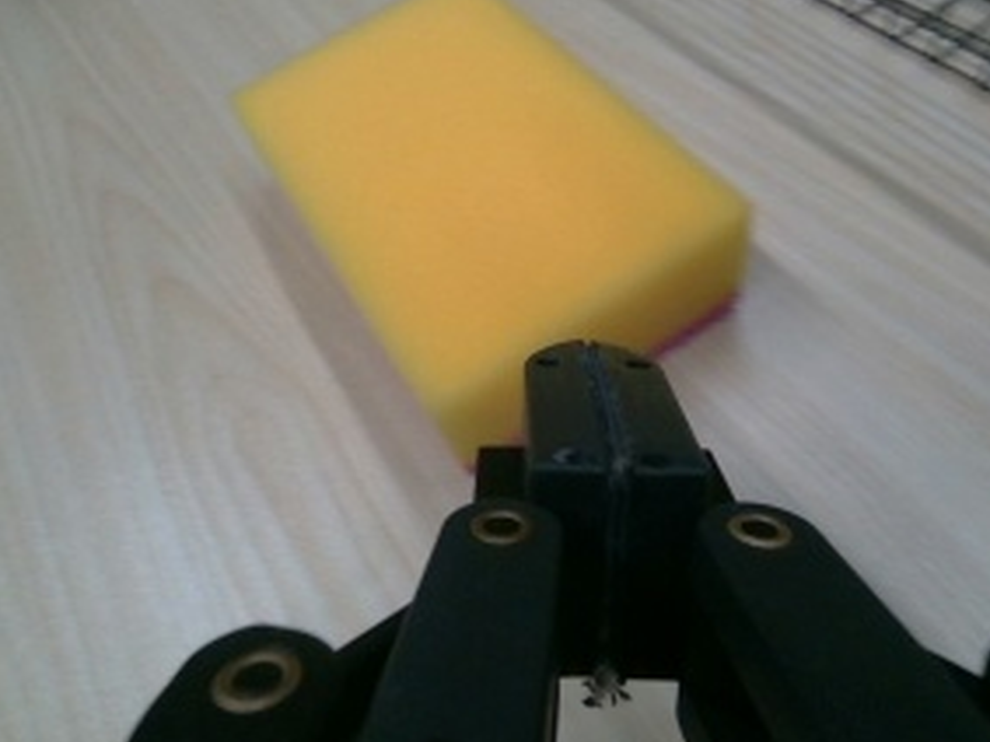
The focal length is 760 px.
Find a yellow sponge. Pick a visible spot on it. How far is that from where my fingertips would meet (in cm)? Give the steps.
Where the fingertips would meet: pixel (569, 390), depth ≈ 11.2 cm
Yellow sponge: pixel (522, 225), depth ≈ 14.3 cm
Forward = object depth − fingertip depth = 14.3 − 11.2 = 3.1 cm
Right of the fingertips ≈ -0.6 cm
Down from the fingertips ≈ -2.9 cm
Straight-line distance = √(forward² + right² + down²) = √(3.1² + (-0.6)² + (-2.9)²) = 4.3 cm
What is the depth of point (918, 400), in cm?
14.5
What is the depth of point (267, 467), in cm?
16.4
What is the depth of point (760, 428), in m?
0.15
